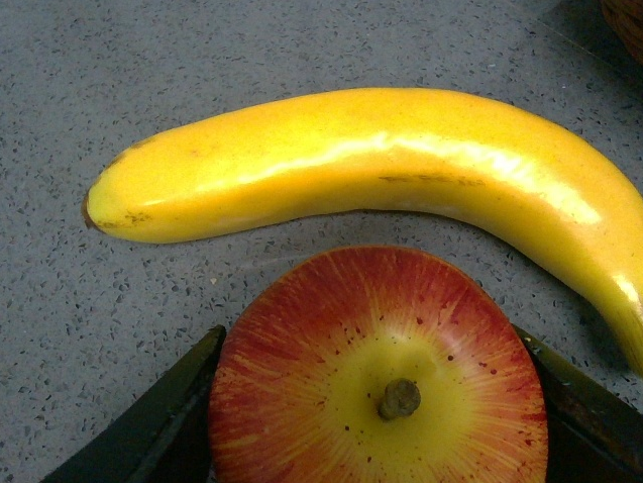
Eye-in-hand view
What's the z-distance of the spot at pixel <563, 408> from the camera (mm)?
70 millimeters.

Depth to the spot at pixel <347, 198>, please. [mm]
136 millimeters.

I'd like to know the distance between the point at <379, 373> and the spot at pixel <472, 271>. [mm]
88 millimeters.

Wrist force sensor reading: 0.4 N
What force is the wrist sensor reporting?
It reports 0.4 N.

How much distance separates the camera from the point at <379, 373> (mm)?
69 millimeters.

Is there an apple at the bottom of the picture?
Yes, there is an apple at the bottom of the picture.

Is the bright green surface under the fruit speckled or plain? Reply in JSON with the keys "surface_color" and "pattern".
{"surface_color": "grey, not bright green", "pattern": "speckled"}

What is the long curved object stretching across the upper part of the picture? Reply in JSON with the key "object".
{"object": "banana"}

